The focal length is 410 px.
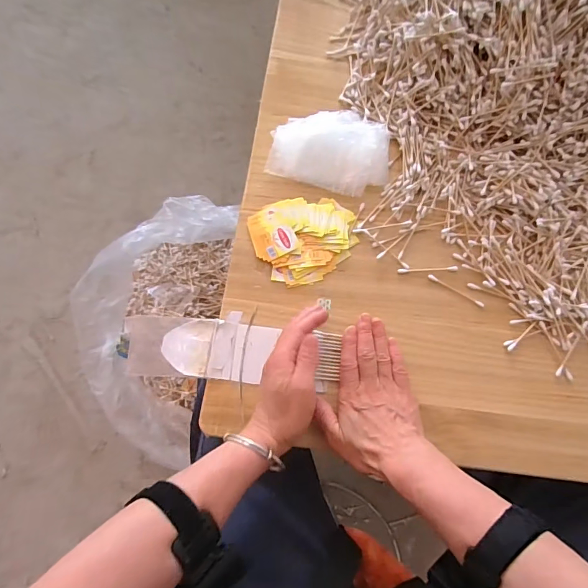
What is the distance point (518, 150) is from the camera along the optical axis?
49.5 centimetres

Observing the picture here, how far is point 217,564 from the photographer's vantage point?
1.076 feet

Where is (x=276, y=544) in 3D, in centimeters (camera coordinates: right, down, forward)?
(-1.6, 24.6, 39.9)

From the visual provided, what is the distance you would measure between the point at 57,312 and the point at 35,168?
1.334ft

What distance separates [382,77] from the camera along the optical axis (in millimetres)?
544

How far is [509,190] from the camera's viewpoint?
0.47 metres

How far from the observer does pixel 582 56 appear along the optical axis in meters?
0.46

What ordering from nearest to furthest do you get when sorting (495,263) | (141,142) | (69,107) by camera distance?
(495,263) < (141,142) < (69,107)

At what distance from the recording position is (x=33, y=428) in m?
1.02

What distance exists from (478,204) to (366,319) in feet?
0.65

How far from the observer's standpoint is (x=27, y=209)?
1132 mm

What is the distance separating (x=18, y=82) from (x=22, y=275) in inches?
20.59

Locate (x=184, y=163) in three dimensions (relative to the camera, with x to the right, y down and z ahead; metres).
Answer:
(-0.290, -0.351, 1.145)

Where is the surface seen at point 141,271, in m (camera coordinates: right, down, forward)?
(-0.345, -0.049, 0.964)

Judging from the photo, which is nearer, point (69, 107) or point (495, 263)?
point (495, 263)

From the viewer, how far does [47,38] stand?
1354 mm

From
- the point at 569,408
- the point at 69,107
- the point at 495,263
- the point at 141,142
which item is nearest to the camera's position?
the point at 569,408

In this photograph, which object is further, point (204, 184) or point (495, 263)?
point (204, 184)

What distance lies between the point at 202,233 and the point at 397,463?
22.15 inches

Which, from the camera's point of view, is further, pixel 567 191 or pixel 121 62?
pixel 121 62

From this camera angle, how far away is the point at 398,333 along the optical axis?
456mm

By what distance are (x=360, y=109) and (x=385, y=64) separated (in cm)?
6.6

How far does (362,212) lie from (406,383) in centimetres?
21.1
